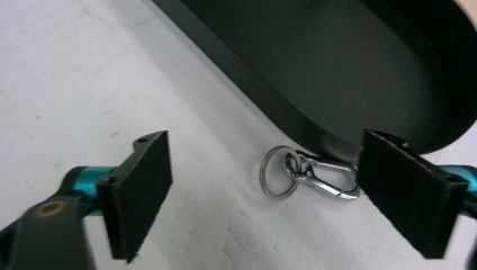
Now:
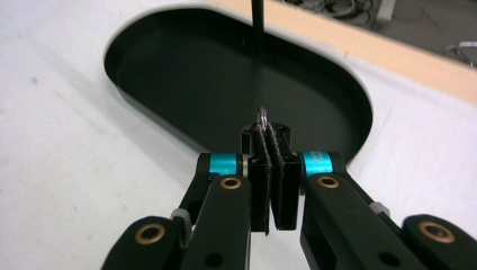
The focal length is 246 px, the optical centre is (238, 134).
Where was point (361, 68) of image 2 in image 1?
hidden
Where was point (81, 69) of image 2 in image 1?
out of view
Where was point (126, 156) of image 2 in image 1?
[125, 59]
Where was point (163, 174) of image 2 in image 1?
[177, 98]
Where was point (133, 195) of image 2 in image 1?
[129, 116]
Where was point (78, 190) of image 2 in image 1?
[45, 92]
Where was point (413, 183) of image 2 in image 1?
out of view
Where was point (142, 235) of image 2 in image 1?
on the gripper
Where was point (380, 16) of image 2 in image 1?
out of view
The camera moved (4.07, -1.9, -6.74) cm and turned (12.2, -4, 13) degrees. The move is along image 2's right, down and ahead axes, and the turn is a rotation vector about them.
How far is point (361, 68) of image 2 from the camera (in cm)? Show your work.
Same point in image 1: hidden, so can't triangulate
Depth by eye ≈ 28.4 cm
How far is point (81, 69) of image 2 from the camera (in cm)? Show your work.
Same point in image 1: out of view, so can't triangulate
Depth by eye ≈ 30.7 cm
